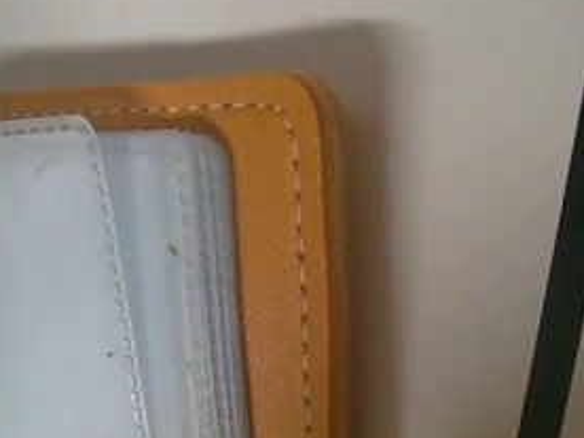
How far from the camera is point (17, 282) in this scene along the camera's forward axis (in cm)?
10.0

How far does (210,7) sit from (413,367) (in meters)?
0.045

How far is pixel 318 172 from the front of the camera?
0.264ft

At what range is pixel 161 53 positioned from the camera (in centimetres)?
10.0

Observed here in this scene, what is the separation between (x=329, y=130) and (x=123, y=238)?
2.5cm

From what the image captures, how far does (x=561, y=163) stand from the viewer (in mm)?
73

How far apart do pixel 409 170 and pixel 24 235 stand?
0.046 m

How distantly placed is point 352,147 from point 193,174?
1.6cm

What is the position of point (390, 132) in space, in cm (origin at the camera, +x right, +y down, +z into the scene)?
(1.0, -0.8, 8.3)

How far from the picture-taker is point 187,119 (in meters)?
0.089

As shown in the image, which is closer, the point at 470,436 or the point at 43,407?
the point at 470,436

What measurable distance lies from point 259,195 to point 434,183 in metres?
0.017

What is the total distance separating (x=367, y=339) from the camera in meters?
0.086

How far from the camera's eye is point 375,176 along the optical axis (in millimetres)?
84

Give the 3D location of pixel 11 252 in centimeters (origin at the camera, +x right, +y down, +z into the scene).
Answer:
(-3.3, 0.4, 10.0)

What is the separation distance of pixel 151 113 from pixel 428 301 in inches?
1.41

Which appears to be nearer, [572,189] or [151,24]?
[572,189]

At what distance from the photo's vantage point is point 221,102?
86 millimetres

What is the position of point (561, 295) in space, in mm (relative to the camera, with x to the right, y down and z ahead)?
(24, 7, 74)

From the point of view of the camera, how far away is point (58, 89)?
10.4 centimetres
